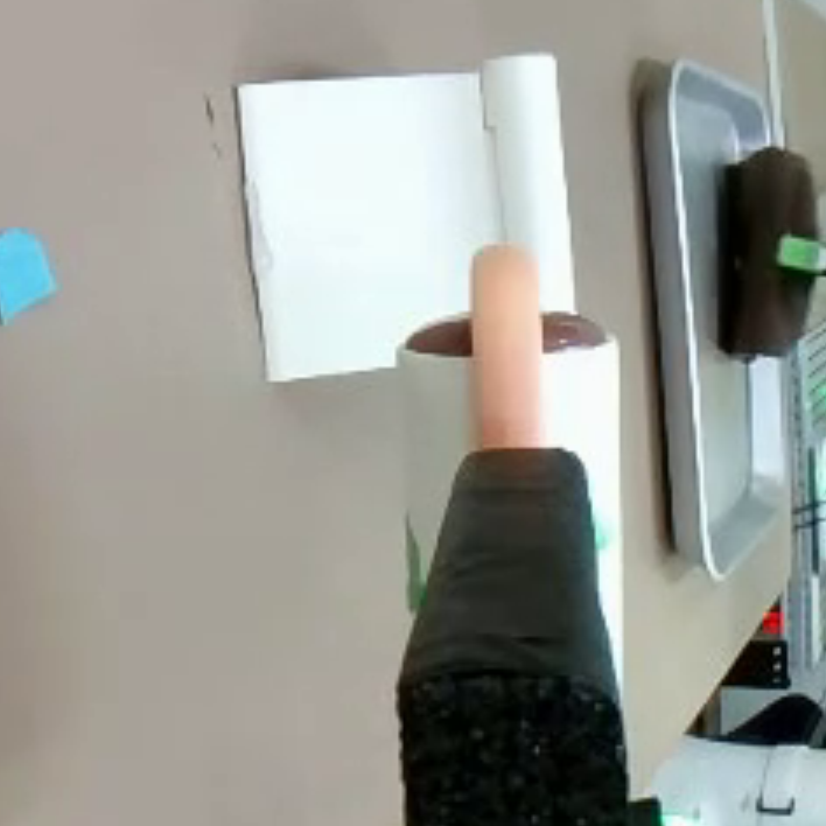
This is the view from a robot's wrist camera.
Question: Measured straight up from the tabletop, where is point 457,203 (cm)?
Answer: 5.6 cm

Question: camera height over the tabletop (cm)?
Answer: 25.3 cm

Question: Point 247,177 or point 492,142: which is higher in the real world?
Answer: point 492,142

